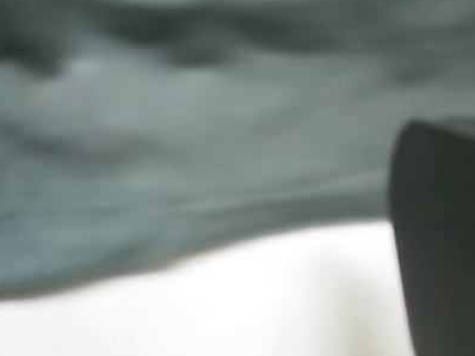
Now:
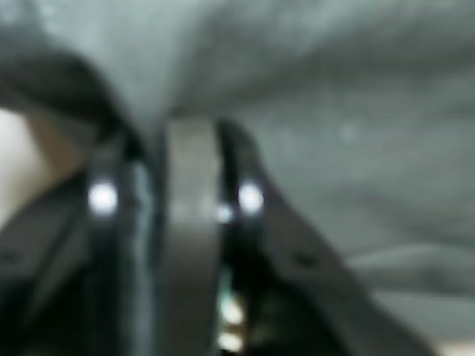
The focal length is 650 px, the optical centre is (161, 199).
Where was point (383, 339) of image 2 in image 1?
on the gripper
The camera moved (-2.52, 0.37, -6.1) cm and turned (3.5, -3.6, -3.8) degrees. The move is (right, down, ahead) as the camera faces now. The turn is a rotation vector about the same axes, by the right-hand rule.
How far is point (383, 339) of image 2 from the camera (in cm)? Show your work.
Match in image 1: it moves with the camera, so can't triangulate
Estimated depth ≈ 7.2 cm
